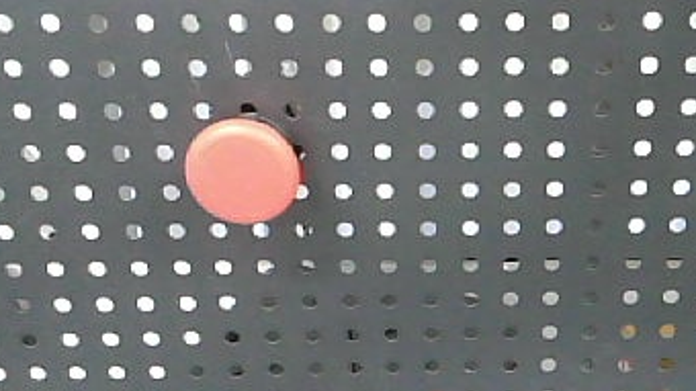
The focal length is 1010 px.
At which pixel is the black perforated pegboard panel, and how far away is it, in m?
(404, 277), 0.392 m
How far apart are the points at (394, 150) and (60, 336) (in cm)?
15.7
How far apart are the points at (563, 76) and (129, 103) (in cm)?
15.4
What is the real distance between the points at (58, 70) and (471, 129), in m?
0.146
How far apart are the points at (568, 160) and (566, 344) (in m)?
0.079
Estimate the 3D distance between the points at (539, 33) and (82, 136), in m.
0.168
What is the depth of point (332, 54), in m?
0.350
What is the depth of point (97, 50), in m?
0.350
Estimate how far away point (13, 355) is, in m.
0.405
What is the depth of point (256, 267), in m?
0.386
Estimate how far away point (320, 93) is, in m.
0.356
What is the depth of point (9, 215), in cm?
37.9
